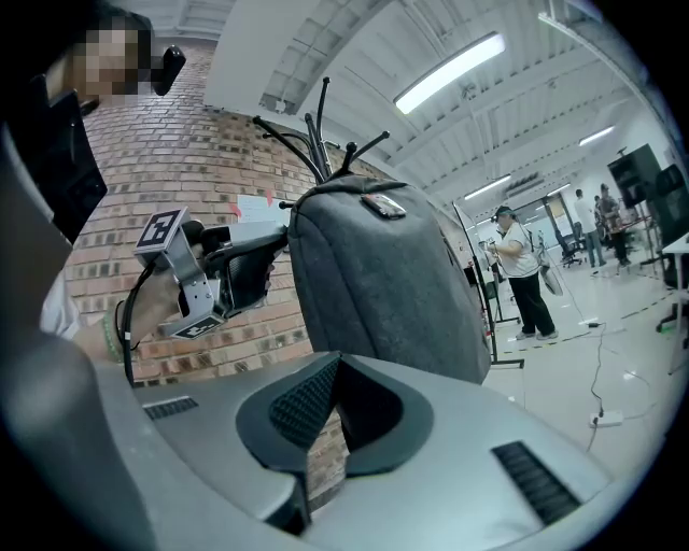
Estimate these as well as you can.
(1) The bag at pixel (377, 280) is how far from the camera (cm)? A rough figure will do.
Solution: It's roughly 16 cm from the lens.
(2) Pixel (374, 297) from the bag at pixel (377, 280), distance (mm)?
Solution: Around 18 mm, point to point.
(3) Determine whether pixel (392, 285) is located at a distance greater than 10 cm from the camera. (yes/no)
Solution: yes
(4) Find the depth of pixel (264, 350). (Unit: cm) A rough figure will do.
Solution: Depth: 57 cm.
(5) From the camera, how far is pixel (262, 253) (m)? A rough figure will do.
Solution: Close to 0.20 m.
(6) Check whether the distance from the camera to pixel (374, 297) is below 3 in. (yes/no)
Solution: no
